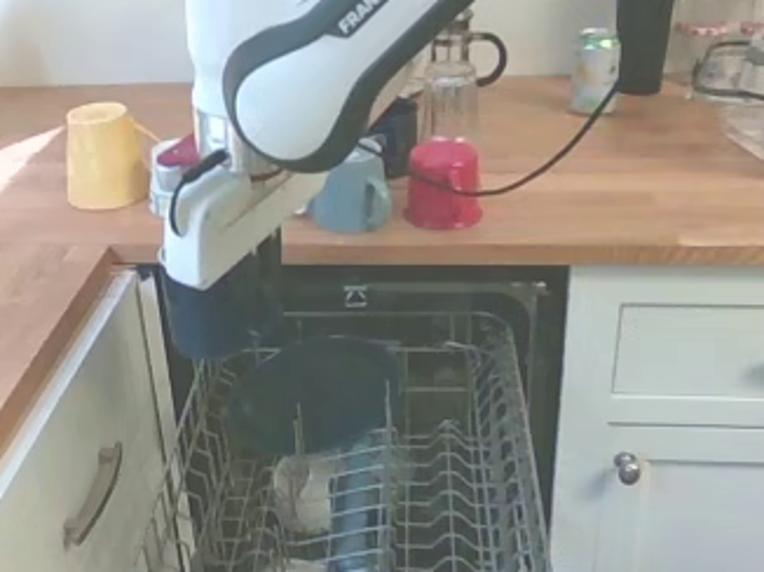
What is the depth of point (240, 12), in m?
0.667
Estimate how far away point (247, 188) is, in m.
0.744
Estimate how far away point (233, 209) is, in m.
0.739
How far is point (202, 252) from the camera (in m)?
0.713
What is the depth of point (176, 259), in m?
0.725
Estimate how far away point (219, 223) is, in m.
0.722
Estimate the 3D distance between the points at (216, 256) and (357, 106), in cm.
21.2
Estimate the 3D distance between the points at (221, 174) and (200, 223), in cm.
5.0
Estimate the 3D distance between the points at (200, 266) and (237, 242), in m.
0.048
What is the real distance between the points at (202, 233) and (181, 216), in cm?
2.0
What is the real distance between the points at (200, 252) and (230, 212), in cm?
4.5
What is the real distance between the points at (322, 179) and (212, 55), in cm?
20.4
